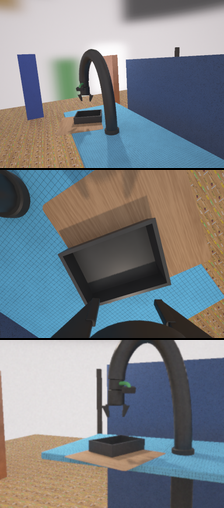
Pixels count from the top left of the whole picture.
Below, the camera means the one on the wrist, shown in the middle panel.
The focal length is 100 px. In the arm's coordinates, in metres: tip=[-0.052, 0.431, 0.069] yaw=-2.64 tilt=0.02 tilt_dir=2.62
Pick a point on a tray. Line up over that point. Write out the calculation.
Tray: pixel (118, 263)
Going straight down, the gripper lands at: (119, 259)
Offset right in the image ≈ -0.004 m
Offset up in the image ≈ -0.011 m
Image right, in the arm's axes = (cos(yaw), sin(yaw)) = (cos(-2.64), sin(-2.64)) = (-0.877, -0.481)
Image up, in the arm's axes = (-sin(yaw), cos(yaw)) = (0.481, -0.877)
Move = offset right × image right + offset up × image up = -0.004 × (-0.877, -0.481) + (-0.011) × (0.481, -0.877) = (-0.002, 0.012) m
New position = tip + move = (-0.052, 0.431) + (-0.002, 0.012) = (-0.054, 0.443) m
Distance to move = √((-0.002)² + 0.012²) = 0.012 m
Lined up before moving (within 0.02 m)? 0.012 < 0.02, so yes
